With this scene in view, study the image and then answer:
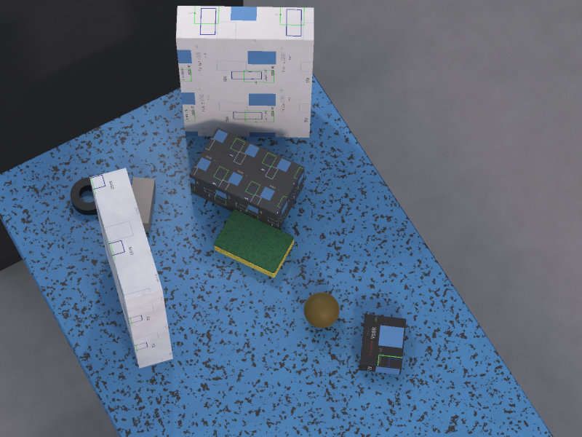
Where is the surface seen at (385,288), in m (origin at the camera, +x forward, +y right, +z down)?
(2.612, 0.151, 0.112)

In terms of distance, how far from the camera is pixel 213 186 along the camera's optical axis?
2.613 meters

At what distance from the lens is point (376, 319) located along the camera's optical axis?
2.556m

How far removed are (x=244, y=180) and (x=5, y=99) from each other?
521 mm

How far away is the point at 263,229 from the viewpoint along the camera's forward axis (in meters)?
2.627

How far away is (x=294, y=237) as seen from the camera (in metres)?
2.648

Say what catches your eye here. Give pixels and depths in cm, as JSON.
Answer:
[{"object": "block", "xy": [145, 199], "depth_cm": 263.9}, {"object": "sponge", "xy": [254, 243], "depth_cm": 261.6}]

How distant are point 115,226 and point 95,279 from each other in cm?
29.0

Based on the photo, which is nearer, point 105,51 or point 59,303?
point 59,303

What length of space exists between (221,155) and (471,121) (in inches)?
42.56

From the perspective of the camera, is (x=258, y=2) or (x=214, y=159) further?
(x=258, y=2)

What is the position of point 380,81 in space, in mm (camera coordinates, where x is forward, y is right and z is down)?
(3619, 199, -304)

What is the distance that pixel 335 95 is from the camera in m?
3.603

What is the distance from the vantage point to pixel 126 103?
3.105 metres

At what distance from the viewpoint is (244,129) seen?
8.867ft

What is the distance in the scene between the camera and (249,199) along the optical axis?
2599mm

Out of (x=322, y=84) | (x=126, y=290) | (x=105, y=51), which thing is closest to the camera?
(x=126, y=290)

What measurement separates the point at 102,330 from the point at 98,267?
0.109 meters
